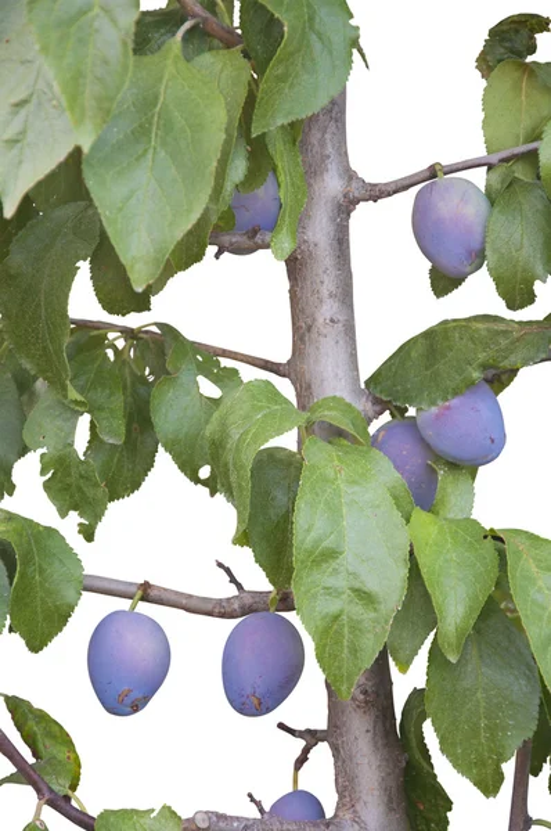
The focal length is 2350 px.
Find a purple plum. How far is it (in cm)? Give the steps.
Position in the image: (128, 661)
Endpoints: (122, 715), (133, 612)
Size in pixels = sqrt((133 - 122)^2 + (715 - 612)^2) = 104 px
Physical size ≈ 4.0 cm
Depth = focal length * physical size / size in pixels = 2350 * 4.0 / 104 = 90.4 cm
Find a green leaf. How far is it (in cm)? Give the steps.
Position in the image: (346, 558)
Endpoints: (344, 445), (349, 694)
Size in pixels = sqrt((349 - 344)^2 + (694 - 445)^2) = 249 px
Physical size ≈ 8.6 cm
Depth = focal length * physical size / size in pixels = 2350 * 8.6 / 249 = 81.2 cm
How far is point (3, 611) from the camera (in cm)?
85.9
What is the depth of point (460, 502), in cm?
89.0
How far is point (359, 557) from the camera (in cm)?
80.9
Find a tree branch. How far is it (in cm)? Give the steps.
Position in the image: (206, 348)
Endpoints: (71, 317), (287, 370)
Size in pixels = sqrt((287 - 71)^2 + (370 - 317)^2) = 222 px
Physical size ≈ 9.0 cm
Depth = focal length * physical size / size in pixels = 2350 * 9.0 / 222 = 95.3 cm
